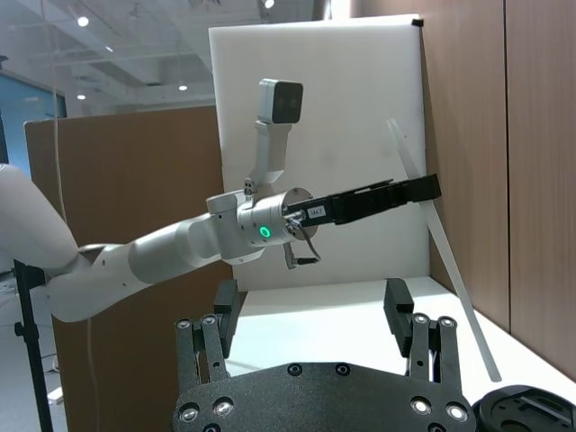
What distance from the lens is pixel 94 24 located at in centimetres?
363.0

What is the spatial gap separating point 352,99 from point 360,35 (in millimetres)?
152

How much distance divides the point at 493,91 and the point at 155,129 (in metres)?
0.734

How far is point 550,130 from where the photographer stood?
47.5 cm

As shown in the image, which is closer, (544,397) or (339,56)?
(544,397)

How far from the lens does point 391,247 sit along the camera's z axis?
93.0 centimetres

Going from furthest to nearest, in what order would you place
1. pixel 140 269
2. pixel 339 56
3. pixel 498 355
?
pixel 339 56 > pixel 498 355 > pixel 140 269

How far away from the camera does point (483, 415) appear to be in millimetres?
276

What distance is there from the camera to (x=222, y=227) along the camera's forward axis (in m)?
0.419

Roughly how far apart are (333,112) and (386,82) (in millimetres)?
150

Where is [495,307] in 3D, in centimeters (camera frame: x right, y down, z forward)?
(37.5, 16.6, 63.9)

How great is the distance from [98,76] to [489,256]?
4547mm

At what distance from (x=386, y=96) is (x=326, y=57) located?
177 millimetres

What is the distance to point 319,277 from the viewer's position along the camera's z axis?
93.7 centimetres

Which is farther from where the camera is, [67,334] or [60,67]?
[60,67]

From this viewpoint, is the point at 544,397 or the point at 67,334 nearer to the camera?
the point at 544,397

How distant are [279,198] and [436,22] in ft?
2.189

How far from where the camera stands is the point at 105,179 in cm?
88.6

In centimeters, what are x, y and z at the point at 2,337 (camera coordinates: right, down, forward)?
(-212.6, 89.5, 259.3)

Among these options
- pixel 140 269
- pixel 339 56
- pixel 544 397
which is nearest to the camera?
pixel 544 397

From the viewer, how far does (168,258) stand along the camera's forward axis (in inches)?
17.38

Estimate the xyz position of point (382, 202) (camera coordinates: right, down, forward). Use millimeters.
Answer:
(73, -10, 281)

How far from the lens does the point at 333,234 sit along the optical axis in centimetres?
92.1
